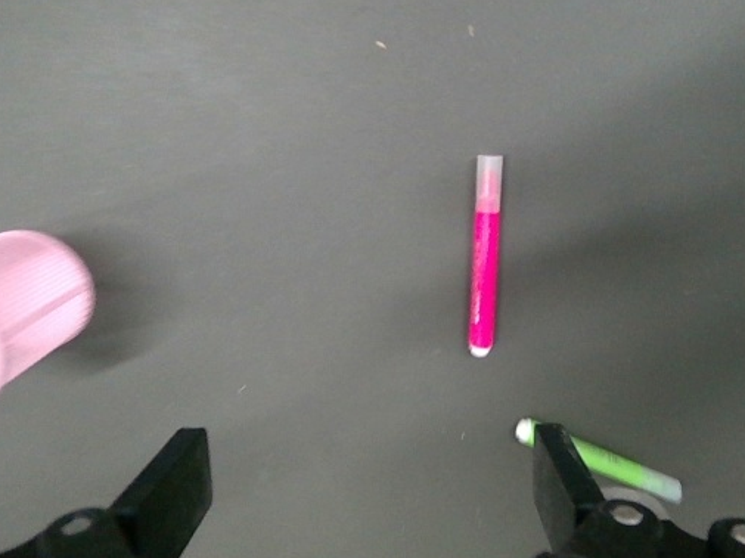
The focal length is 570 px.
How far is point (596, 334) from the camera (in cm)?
39.5
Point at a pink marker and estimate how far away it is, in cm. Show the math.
Pixel: (486, 248)
Endpoints: (480, 356), (490, 156)
Apparent size = √((490 - 480)² + (356 - 156)²) = 200 px
Real size ≈ 13.3 cm
Depth = focal length · real size / apparent size = 570 · 13.3 / 200 = 37.9 cm
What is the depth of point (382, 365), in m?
0.395
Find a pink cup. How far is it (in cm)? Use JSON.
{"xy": [14, 294], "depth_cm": 30.8}
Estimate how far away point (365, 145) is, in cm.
35.9
